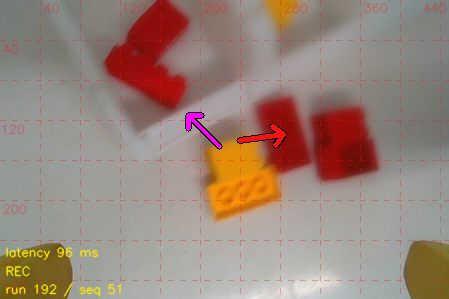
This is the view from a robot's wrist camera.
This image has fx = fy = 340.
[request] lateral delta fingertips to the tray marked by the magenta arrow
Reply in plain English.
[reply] I'd say 3.6cm left.
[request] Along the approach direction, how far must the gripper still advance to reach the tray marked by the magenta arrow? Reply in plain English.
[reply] 17.1cm ahead.
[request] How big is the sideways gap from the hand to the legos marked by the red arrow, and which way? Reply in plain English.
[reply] That's 4.3cm right.
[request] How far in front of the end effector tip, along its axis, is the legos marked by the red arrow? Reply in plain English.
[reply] 20.2cm.
